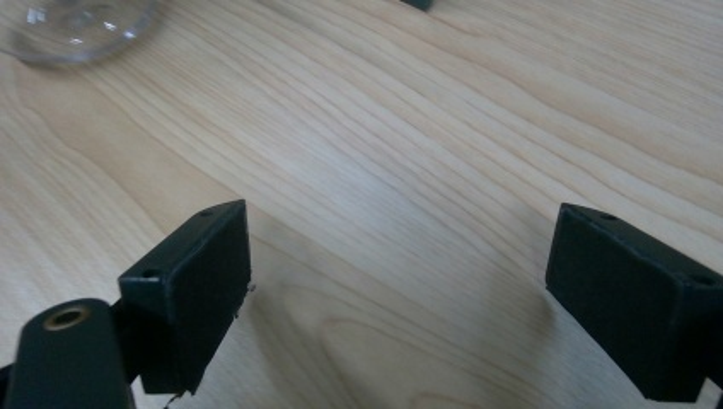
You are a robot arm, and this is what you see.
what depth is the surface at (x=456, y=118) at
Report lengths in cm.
The depth is 13.6 cm.
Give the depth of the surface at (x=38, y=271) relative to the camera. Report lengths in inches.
4.4 in or so.
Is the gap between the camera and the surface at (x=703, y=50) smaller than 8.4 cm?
No
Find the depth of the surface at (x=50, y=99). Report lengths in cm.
Depth: 14.4 cm.
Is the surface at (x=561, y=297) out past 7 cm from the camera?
Yes
